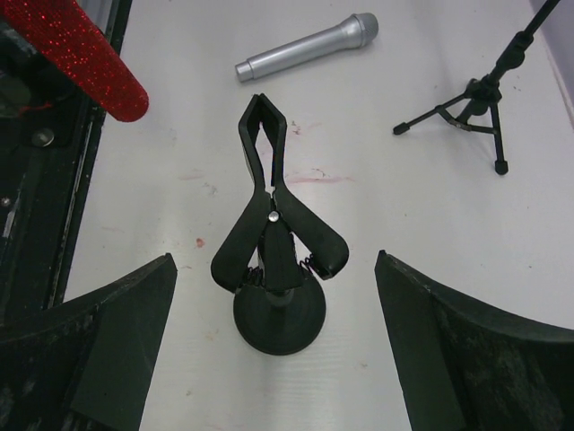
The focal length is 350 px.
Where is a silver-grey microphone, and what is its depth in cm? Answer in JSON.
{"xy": [357, 30], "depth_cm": 53.8}
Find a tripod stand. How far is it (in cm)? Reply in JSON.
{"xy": [482, 92], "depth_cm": 43.2}
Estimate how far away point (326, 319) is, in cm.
42.0
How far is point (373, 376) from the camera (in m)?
0.399
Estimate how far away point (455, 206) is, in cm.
47.7
